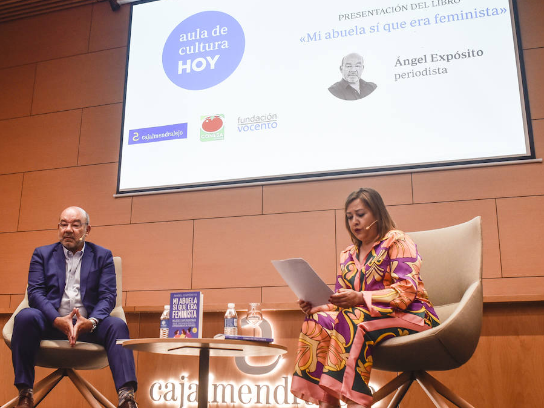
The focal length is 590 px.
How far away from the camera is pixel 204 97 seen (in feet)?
15.0

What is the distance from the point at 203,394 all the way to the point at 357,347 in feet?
2.33

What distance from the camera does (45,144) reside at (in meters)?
4.92

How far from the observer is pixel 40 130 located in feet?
16.3

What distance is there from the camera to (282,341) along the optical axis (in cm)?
341

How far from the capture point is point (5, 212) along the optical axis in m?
4.81

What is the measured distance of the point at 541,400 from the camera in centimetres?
296

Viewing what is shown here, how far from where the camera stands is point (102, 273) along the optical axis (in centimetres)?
316

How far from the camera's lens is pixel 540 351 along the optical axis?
3018mm

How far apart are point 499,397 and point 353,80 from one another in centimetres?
230

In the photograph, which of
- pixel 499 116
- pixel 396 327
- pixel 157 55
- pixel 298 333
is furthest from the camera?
pixel 157 55

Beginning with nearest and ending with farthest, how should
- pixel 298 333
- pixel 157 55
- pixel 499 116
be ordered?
pixel 298 333, pixel 499 116, pixel 157 55

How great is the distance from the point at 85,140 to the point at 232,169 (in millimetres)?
1367

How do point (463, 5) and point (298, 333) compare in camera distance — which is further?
point (463, 5)

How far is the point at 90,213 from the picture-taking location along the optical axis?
467 centimetres

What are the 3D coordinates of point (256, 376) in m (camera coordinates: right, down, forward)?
(-0.09, 0.98, 3.33)

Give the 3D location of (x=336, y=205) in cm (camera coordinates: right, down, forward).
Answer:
(44, 1, 416)

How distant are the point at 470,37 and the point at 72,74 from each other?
10.5ft

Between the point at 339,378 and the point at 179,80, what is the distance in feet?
10.2

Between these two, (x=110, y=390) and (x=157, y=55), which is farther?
(x=157, y=55)

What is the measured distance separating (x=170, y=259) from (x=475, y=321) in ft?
8.04

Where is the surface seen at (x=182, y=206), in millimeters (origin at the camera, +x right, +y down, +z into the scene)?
(-680, 21, 4453)

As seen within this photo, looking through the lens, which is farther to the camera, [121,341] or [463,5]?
[463,5]
